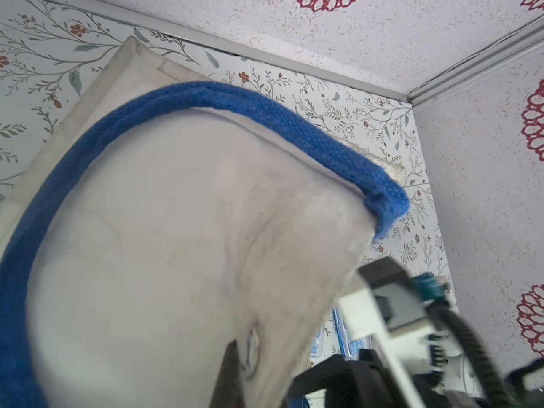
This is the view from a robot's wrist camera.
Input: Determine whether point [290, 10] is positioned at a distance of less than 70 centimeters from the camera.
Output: Yes
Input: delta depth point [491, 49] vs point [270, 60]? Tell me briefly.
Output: About 11.7 centimeters.
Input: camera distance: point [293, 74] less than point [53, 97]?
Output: No
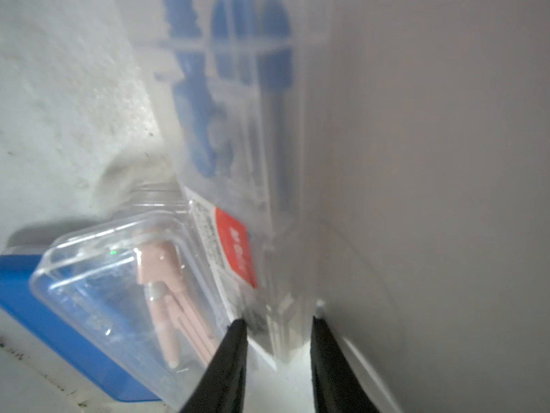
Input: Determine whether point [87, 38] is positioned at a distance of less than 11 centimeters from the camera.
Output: Yes
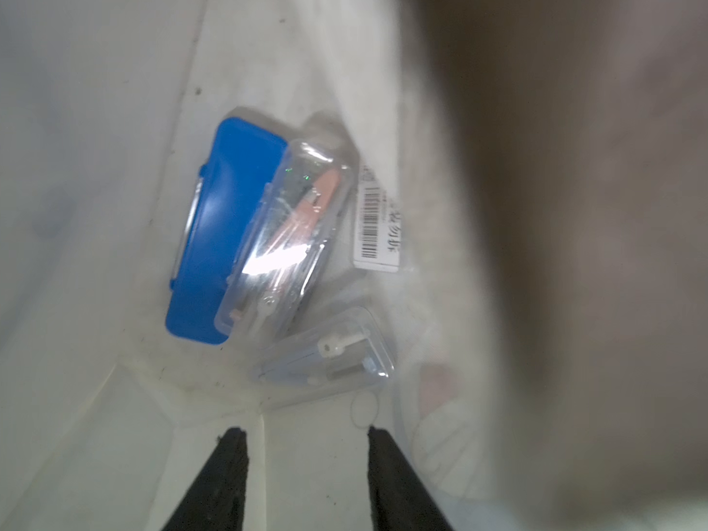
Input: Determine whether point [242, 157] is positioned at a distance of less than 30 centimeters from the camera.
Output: Yes
